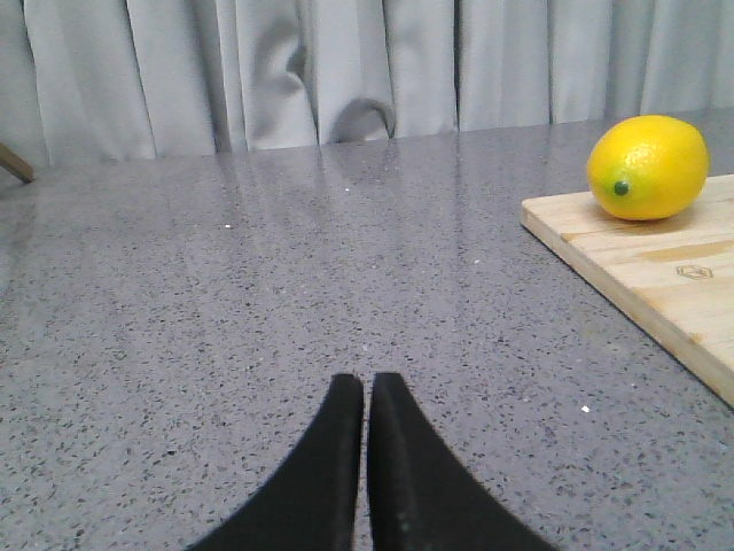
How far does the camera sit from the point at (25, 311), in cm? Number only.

35.1

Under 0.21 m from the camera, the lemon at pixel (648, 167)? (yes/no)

No

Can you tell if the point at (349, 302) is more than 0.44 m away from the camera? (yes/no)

No

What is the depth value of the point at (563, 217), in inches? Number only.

14.8

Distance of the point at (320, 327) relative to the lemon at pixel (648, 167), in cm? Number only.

20.6

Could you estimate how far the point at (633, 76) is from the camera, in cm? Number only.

73.4

